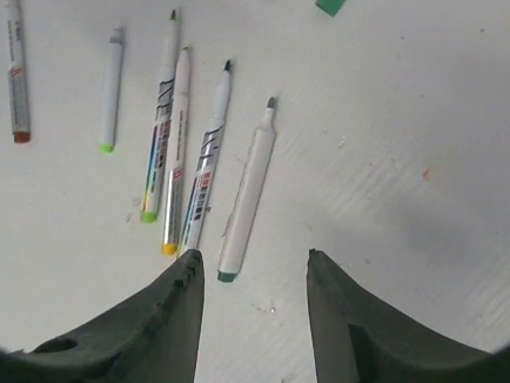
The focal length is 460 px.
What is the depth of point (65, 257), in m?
0.327
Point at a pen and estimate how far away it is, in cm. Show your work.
Location: (179, 125)
Edges: (169, 255), (183, 48)
Apparent size = sqrt((183 - 169)^2 + (255 - 48)^2) = 207 px
Physical size ≈ 13.0 cm
Depth = focal length * physical size / apparent size = 460 * 13.0 / 207 = 28.9 cm
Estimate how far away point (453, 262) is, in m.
0.235
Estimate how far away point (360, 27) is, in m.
0.250
